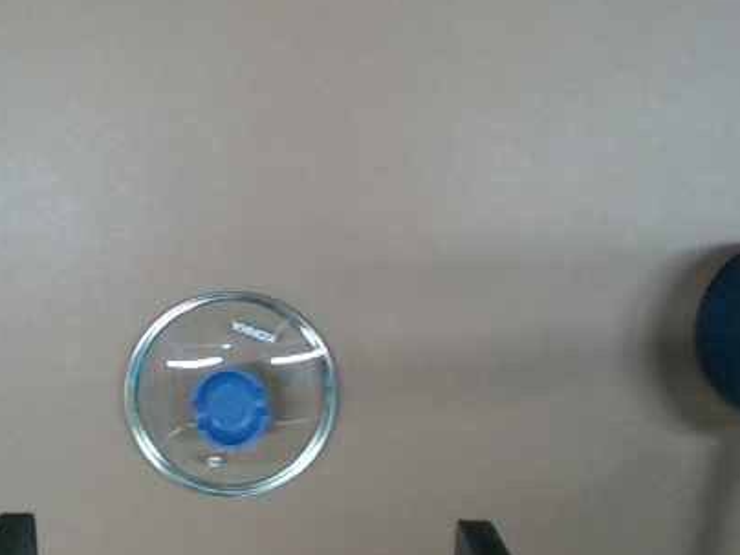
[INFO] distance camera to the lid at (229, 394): 53 cm
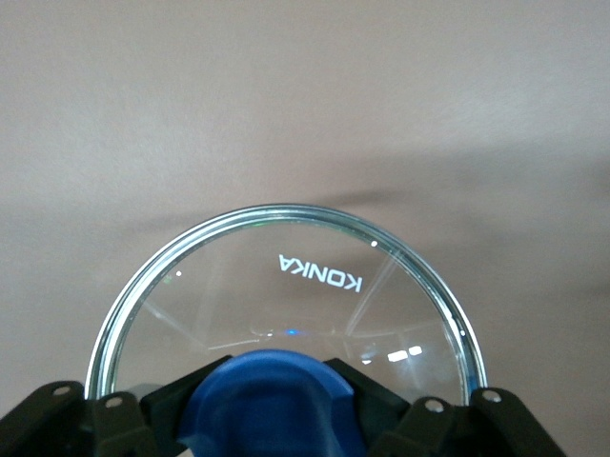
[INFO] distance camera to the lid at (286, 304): 29 cm
